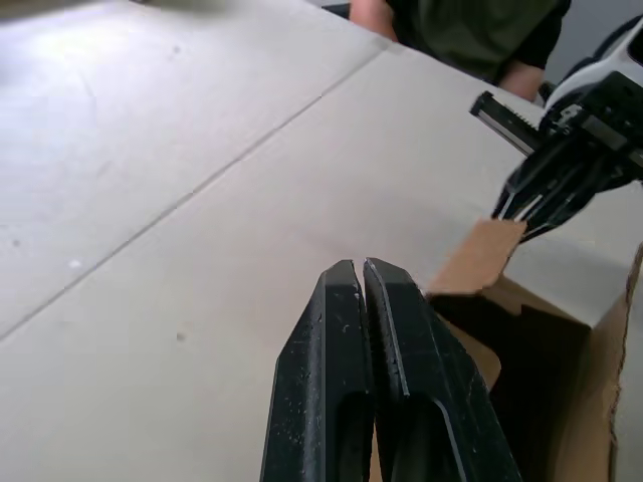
<question>How far off is point <346, 274> from whoever took this picture? Report lengths in cm.</question>
<answer>8.3 centimetres</answer>
<question>Is point <124, 15> in front of point <75, 110>, as seen from the camera?</question>
<answer>no</answer>
<question>Please determine whether point <552, 184> is closer to the camera than point <335, 305>.</question>
<answer>no</answer>
